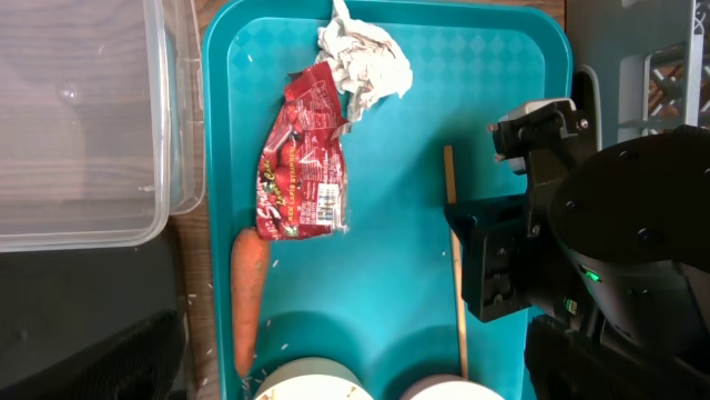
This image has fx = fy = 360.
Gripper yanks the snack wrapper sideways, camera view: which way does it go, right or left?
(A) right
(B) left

(A)

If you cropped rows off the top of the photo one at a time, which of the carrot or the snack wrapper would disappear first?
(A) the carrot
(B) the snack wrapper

(B)

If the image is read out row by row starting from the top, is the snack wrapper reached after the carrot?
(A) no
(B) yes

(A)

